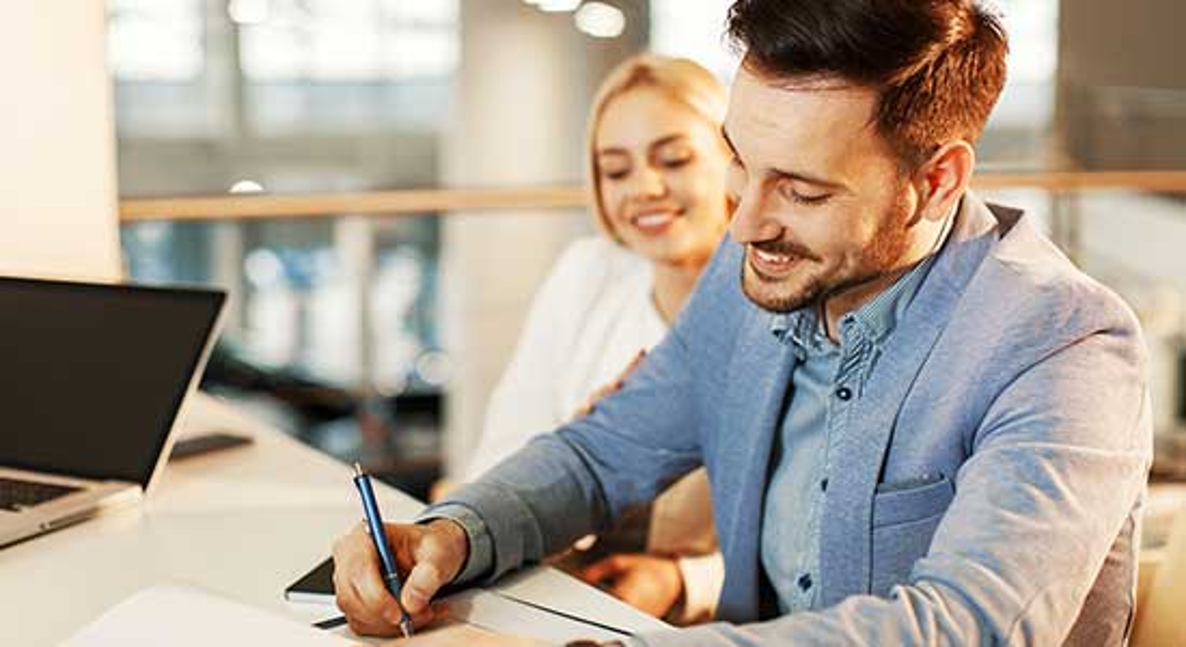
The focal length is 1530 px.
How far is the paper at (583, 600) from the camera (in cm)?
133.5
